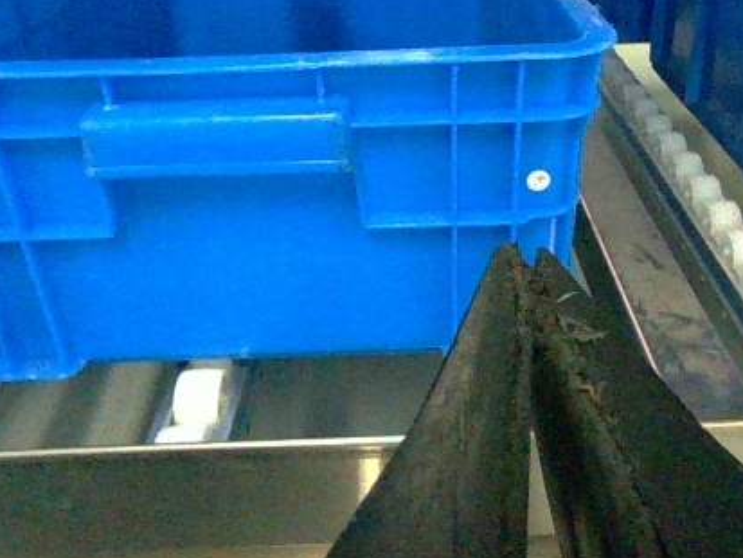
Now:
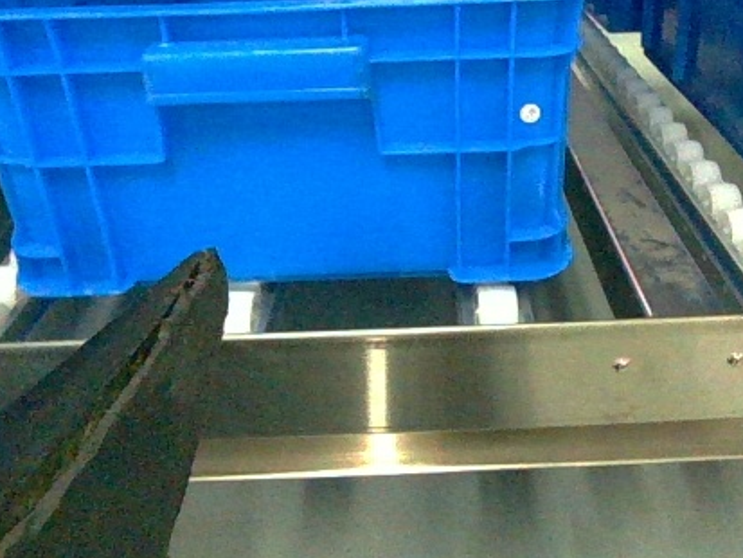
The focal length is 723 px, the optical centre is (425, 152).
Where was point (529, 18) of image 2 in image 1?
[539, 76]
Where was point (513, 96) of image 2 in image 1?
[519, 162]
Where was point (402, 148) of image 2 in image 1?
[389, 223]
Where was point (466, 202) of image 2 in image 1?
[464, 279]
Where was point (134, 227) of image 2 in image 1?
[81, 307]
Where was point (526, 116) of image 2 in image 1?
[534, 183]
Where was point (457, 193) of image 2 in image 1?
[454, 271]
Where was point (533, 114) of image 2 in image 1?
[542, 181]
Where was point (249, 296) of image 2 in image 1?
[217, 374]
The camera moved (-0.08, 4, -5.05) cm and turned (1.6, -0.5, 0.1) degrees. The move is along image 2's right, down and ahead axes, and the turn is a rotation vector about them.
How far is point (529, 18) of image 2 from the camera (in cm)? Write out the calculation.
Same point in image 1: (539, 76)
Lens distortion: small
Corrected for the turn = (539, 76) rotated by (-1.6, 0.5, -0.1) degrees = (545, 96)
Disparity in y = 96 - 18 = 78 px
Pixels from centre = 96 - 152 = -56 px
Depth = (focal length × move down - pixels from centre × move ahead) / disparity = (723 × 4 - (-56) × (-5.05)) / 78 = (2892 - 282.8) / 78 = 2609.2 / 78 = 33.5 cm
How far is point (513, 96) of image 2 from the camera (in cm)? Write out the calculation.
Same point in image 1: (519, 162)
Lens distortion: small
Corrected for the turn = (519, 162) rotated by (-1.6, 0.5, -0.1) degrees = (526, 182)
Disparity in y = 182 - 96 = 86 px
Pixels from centre = 182 - 152 = 30 px
Depth = (focal length × move down - pixels from centre × move ahead) / disparity = (723 × 4 - 30 × (-5.05)) / 86 = (2892 - (-151.5)) / 86 = 3043.5 / 86 = 35.4 cm
